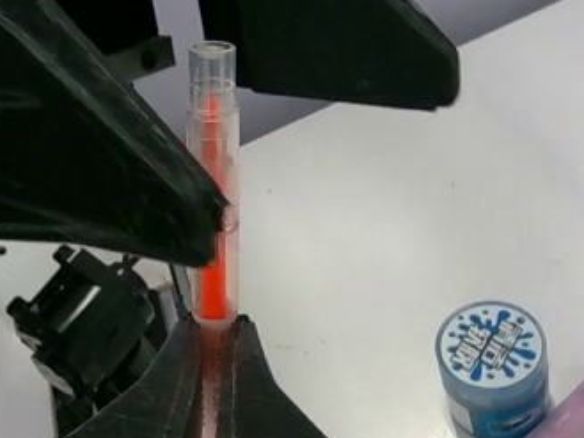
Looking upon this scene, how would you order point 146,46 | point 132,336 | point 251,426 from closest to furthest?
point 251,426, point 146,46, point 132,336

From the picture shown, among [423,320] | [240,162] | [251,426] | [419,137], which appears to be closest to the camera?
[251,426]

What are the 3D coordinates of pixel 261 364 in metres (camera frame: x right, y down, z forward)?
(-0.005, 0.024, 0.115)

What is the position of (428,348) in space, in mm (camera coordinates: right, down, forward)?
(98, 94, 510)

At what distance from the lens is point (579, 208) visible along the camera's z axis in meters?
0.56

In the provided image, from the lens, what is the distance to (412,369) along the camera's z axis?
50.2 centimetres

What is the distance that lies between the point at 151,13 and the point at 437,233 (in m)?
0.42

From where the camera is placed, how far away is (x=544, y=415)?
17.32 inches

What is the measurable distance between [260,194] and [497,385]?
1.093 feet

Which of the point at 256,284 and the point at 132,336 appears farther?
the point at 256,284

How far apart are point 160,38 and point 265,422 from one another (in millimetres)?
137

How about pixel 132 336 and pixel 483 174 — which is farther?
pixel 483 174

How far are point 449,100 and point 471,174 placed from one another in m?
0.48

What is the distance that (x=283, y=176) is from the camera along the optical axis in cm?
68.4

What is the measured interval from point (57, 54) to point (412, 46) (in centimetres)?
7.9

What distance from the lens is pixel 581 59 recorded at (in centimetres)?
67.3

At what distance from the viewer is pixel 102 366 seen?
442 mm

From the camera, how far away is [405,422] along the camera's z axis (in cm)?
47.6

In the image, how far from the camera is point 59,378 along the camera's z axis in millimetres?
437

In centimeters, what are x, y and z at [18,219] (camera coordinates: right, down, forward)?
(-4.9, 0.0, 12.1)

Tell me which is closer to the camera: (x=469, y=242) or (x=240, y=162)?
(x=469, y=242)

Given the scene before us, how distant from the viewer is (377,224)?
23.87 inches

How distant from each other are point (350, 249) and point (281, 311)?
0.08m
